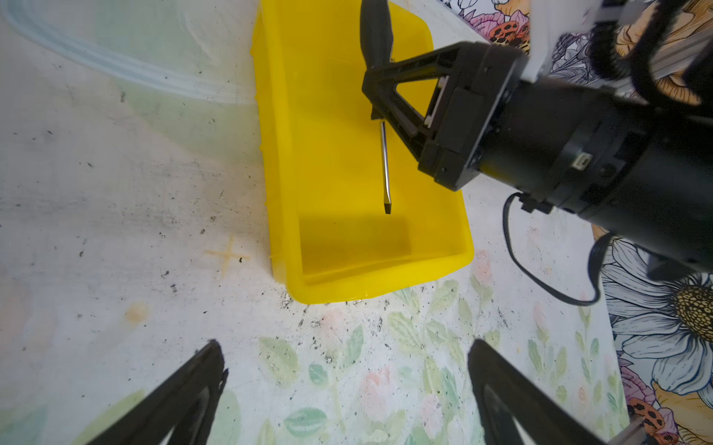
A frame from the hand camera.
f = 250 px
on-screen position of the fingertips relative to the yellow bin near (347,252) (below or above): below
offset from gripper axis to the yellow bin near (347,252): right by 0.1 inches, down by 2.4 inches
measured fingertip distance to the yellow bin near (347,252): 6.4 inches
